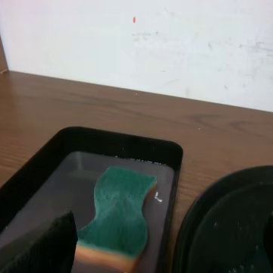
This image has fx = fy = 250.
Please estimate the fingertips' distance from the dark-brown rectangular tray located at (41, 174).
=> The straight-line distance between the gripper tips and the dark-brown rectangular tray located at (41, 174) is 287mm.
